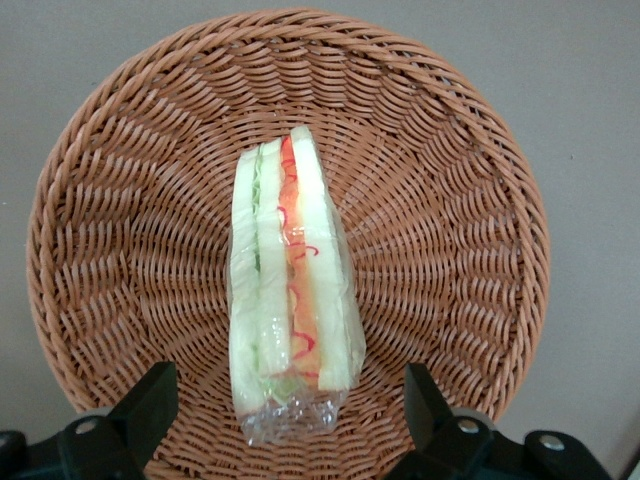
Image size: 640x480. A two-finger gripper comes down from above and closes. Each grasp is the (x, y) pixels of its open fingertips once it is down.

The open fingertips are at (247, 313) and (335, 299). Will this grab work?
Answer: No

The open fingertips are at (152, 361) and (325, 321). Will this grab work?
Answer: No

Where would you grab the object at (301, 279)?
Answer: [[210, 324], [373, 287]]

